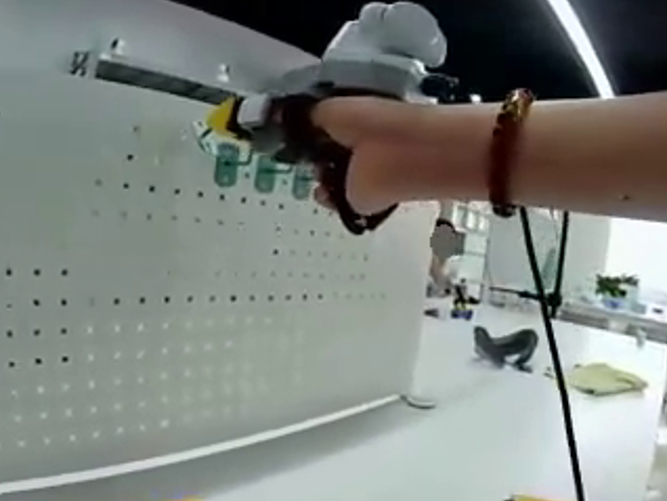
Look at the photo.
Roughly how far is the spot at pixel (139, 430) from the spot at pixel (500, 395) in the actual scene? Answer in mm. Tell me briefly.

644 millimeters

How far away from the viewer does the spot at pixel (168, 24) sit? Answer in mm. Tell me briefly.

Roughly 2652 millimeters from the viewpoint.

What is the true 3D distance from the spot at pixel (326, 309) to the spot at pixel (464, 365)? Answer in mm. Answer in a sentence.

I'd say 549 millimeters.

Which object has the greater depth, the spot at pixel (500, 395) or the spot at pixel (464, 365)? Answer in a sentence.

The spot at pixel (464, 365) lies farther out.

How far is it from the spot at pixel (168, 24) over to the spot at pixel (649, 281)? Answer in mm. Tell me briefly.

About 5687 millimeters, straight-line.

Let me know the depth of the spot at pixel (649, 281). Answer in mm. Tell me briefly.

Around 4493 millimeters.

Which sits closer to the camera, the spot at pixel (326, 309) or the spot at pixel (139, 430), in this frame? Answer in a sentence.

The closer one is the spot at pixel (139, 430).

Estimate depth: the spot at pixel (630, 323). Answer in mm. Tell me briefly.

Looks like 2839 millimeters.

